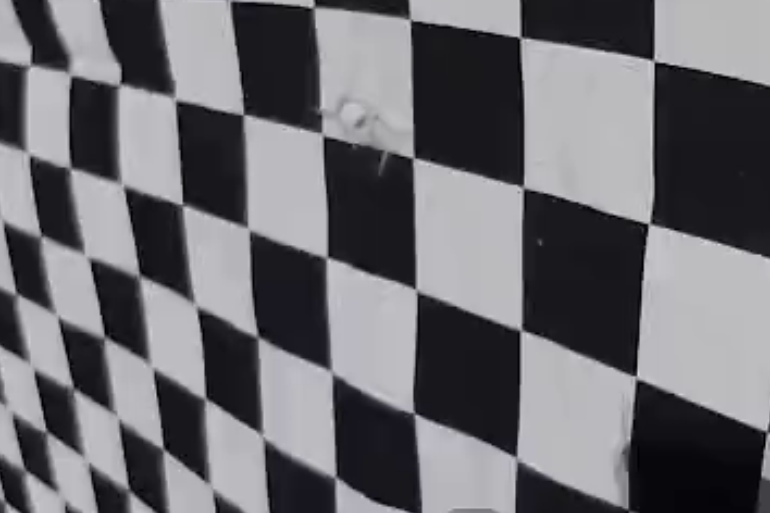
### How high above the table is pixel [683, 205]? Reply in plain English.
It's 0.0 centimeters up.

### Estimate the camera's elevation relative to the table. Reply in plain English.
It's 11.4 centimeters up.

